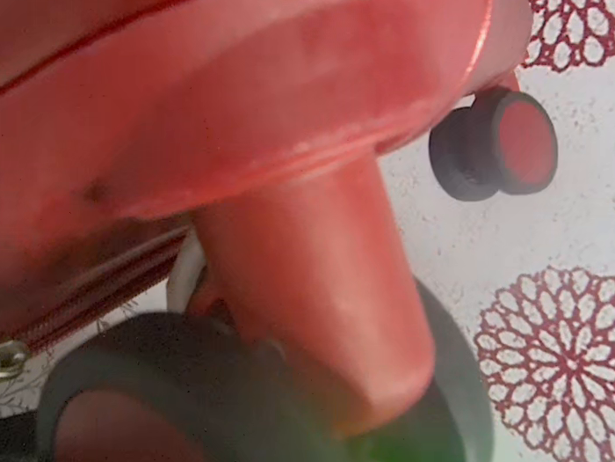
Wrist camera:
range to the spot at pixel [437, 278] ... 0.699 m.
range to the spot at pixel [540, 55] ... 0.653 m.
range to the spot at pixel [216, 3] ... 0.068 m.
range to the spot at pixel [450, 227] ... 0.694 m.
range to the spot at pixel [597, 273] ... 0.633 m.
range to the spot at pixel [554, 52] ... 0.646 m.
